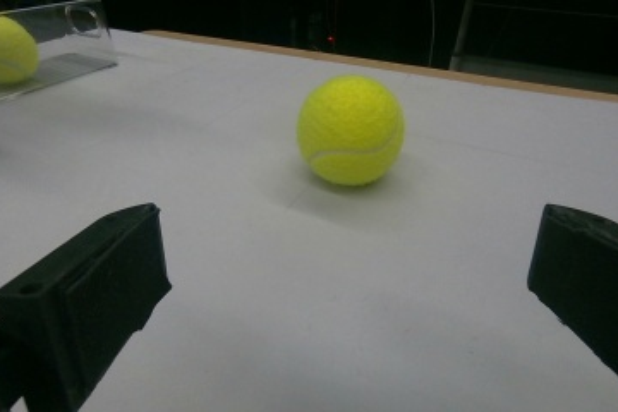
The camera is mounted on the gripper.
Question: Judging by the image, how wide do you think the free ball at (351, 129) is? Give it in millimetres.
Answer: 62 millimetres

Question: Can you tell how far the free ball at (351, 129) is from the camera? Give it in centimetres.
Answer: 20.2 centimetres

